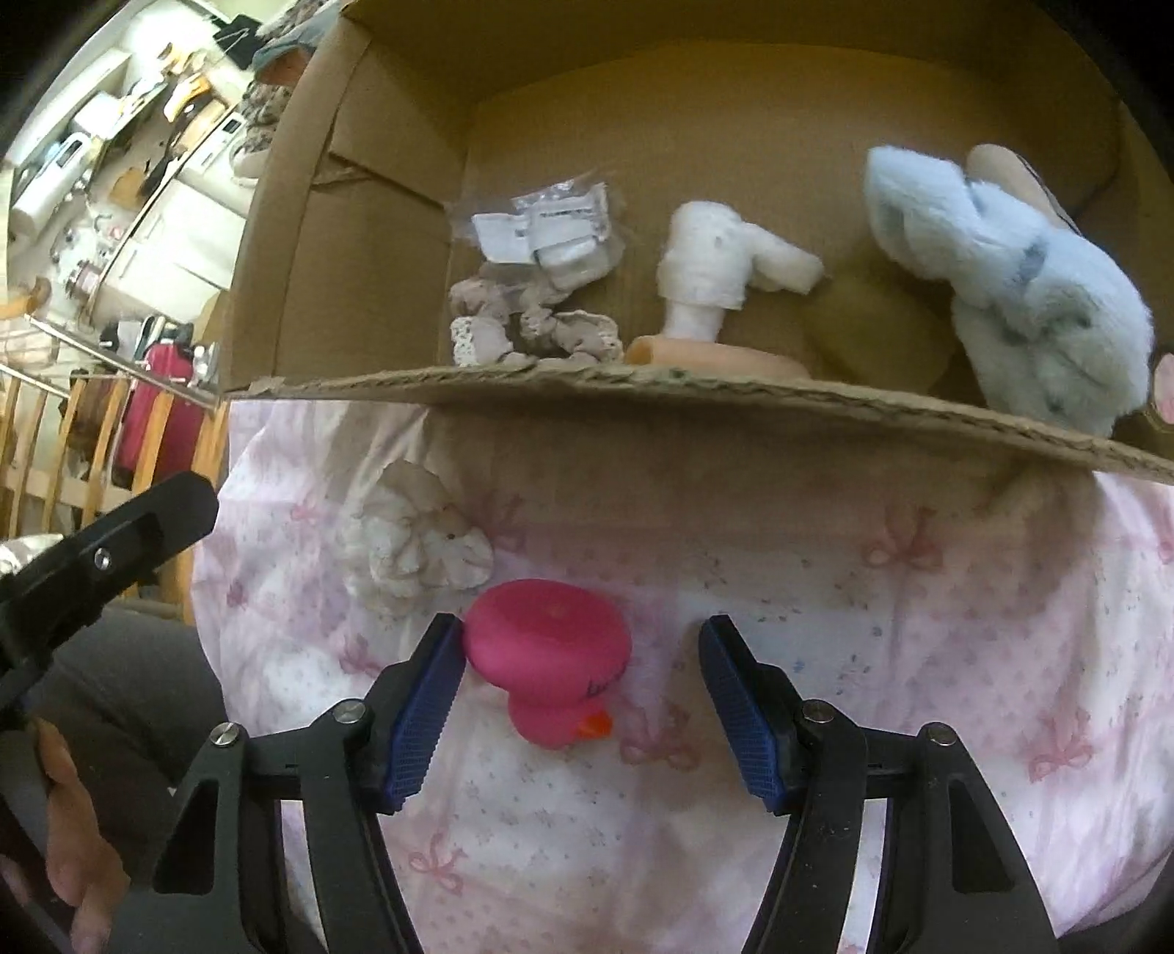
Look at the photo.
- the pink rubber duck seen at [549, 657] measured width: 0.040m
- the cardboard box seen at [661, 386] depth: 0.051m
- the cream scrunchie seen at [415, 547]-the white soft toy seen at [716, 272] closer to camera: The white soft toy
